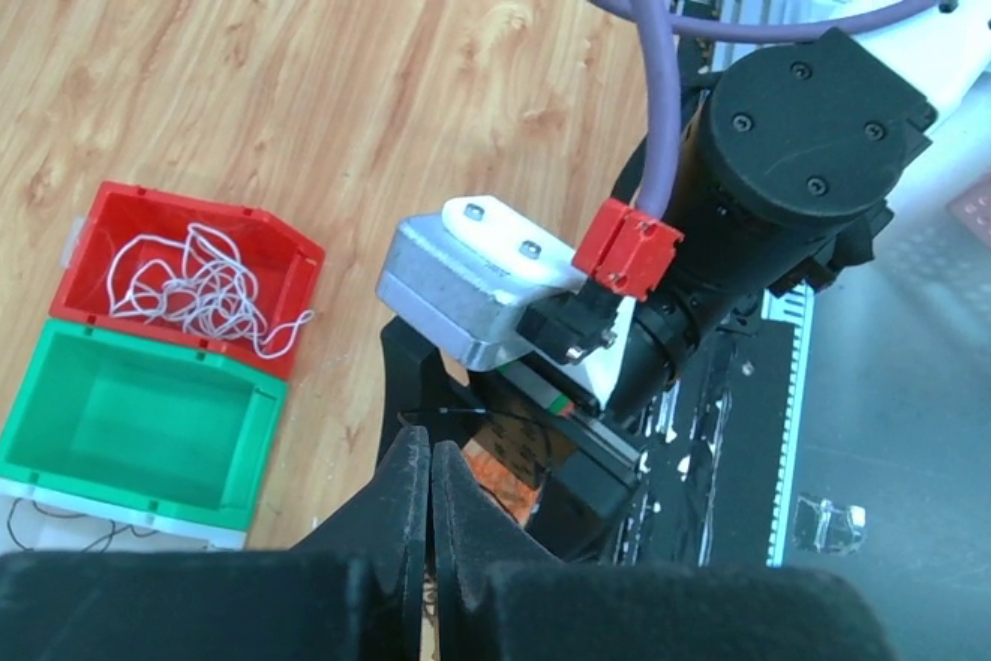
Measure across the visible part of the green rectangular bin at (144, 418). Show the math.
Actual size ≈ 18.3 cm
Opposite edges: (19, 394), (267, 454)
Size in pixels = √((267 - 19)² + (454 - 394)²) = 255 px
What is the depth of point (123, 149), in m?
0.611
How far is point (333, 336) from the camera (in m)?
0.571
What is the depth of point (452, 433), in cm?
25.9
